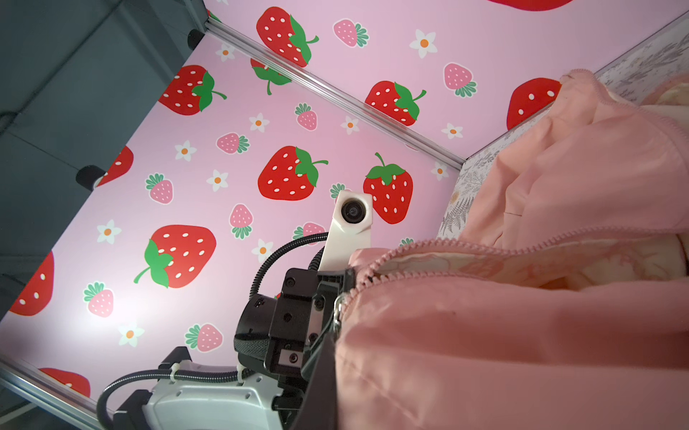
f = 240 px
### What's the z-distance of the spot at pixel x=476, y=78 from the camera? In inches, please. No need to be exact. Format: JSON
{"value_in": 22}

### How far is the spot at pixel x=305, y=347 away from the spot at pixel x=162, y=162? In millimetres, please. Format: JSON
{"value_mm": 786}

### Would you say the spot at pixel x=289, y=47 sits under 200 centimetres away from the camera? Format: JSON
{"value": true}

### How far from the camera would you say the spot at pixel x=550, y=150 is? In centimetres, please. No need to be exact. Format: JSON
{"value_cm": 32}

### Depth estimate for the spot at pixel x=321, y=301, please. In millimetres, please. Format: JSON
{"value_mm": 171}

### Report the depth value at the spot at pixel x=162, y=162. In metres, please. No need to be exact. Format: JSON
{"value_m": 0.72}

